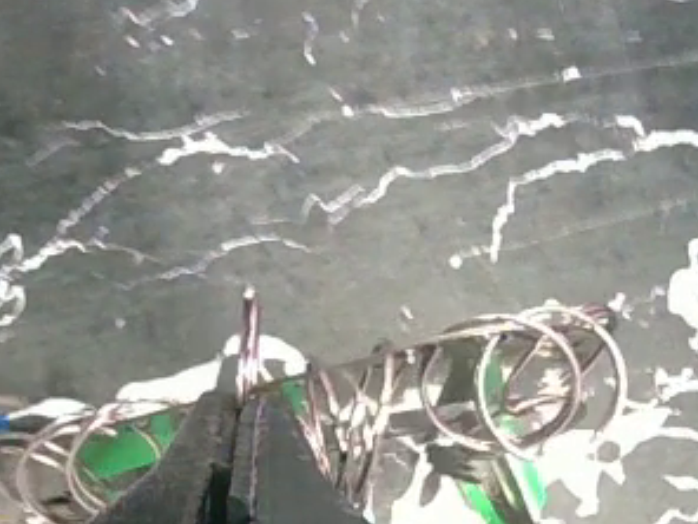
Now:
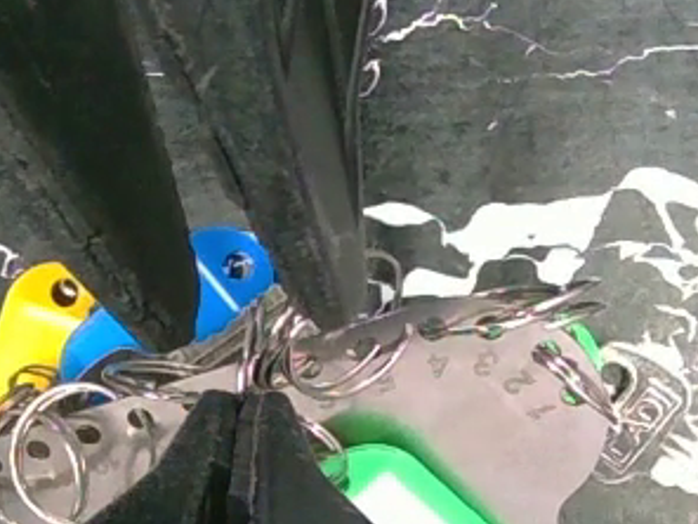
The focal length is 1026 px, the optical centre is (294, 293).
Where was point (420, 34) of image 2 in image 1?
[51, 261]
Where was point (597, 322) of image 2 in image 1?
hidden
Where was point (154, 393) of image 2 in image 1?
out of view
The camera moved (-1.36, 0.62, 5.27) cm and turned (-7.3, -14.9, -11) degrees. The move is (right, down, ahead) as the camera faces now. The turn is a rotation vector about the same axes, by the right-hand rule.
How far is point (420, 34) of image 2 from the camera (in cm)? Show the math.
Match in image 1: (51, 261)
Lens distortion: small
Without the rotation = (51, 261) rotated by (7.3, 14.9, 11) degrees = (342, 111)
Parallax in x = 342 - 420 = -78 px
Pixels from centre = 342 - 294 = 48 px
Depth = (focal length × move right - pixels from centre × move ahead) / parallax = (1026 × (-1.36) - 48 × 5.27) / (-78) = (-1395.36 - 252.96) / (-78) = -1648.32 / (-78) = 21.1 cm
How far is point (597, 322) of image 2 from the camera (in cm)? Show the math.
Match in image 1: hidden, so can't triangulate
Estimated depth ≈ 19.4 cm
